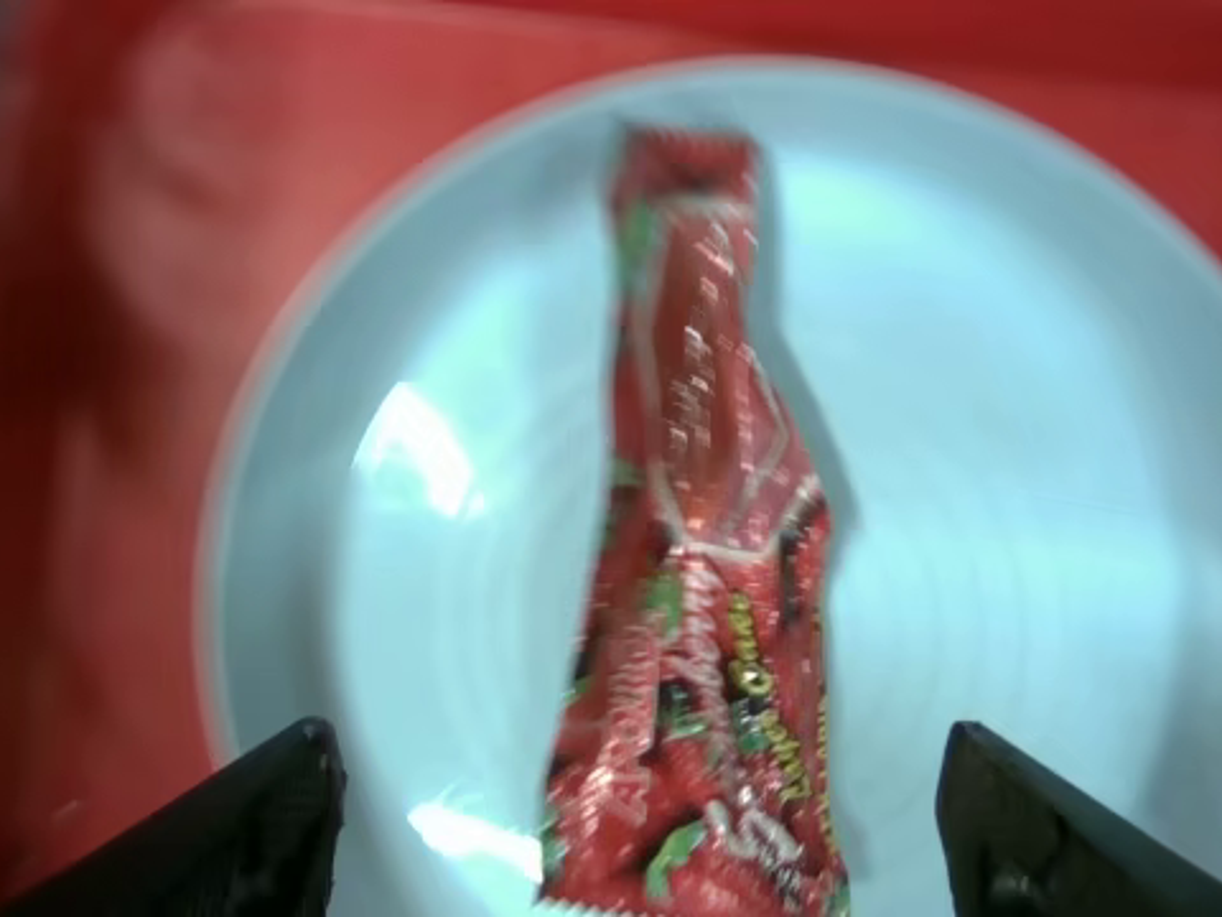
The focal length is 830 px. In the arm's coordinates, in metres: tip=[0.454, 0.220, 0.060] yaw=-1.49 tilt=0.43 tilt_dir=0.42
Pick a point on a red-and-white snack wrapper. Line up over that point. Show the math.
Red-and-white snack wrapper: at (696, 640)
Where the gripper would land: (679, 658)
Offset right in the picture ≈ 0.003 m
Offset up in the picture ≈ 0.004 m
Picture right, in the arm's axes = (cos(yaw), sin(yaw)) = (cos(-1.49), sin(-1.49)) = (0.081, -0.997)
Picture up, in the arm's axes = (-sin(yaw), cos(yaw)) = (0.997, 0.081)
Move = offset right × picture right + offset up × picture up = 0.003 × (0.081, -0.997) + 0.004 × (0.997, 0.081) = (0.004, -0.003) m
Target = tip + move = (0.454, 0.220) + (0.004, -0.003) = (0.458, 0.217) m
Length of the move = √(0.004² + (-0.003)²) = 0.005 m
Already lined up (within 0.02 m)? 0.005 < 0.02, so yes
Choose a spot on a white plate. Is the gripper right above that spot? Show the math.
White plate: at (1055, 485)
Where the gripper would land: (679, 658)
Offset right in the picture ≈ 0.061 m
Offset up in the picture ≈ 0.030 m
Picture right, in the arm's axes = (cos(yaw), sin(yaw)) = (cos(-1.49), sin(-1.49)) = (0.081, -0.997)
Picture up, in the arm's axes = (-sin(yaw), cos(yaw)) = (0.997, 0.081)
Move = offset right × picture right + offset up × picture up = 0.061 × (0.081, -0.997) + 0.030 × (0.997, 0.081) = (0.035, -0.058) m
Target = tip + move = (0.454, 0.220) + (0.035, -0.058) = (0.489, 0.162) m
Length of the move = √(0.035² + (-0.058)²) = 0.068 m
Lined up (within 0.02 m)? 0.068 ≥ 0.02, so no
